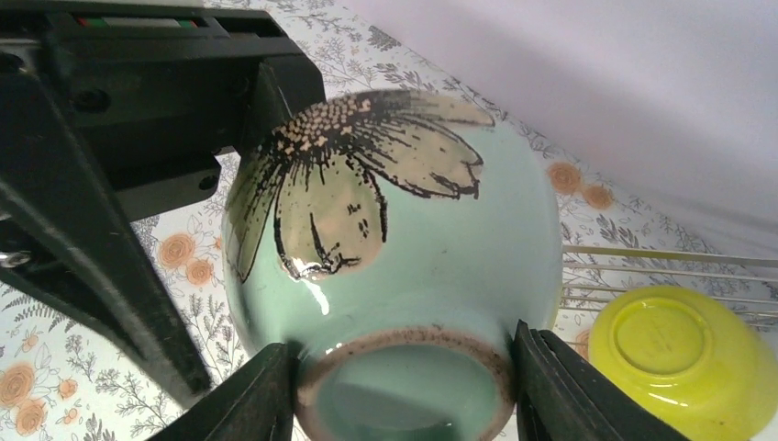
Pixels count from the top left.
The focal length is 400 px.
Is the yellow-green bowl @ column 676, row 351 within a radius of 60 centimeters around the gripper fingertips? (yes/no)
yes

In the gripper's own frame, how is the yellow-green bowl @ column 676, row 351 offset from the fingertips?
18.0 centimeters right, 11.2 centimeters down, 12.7 centimeters forward

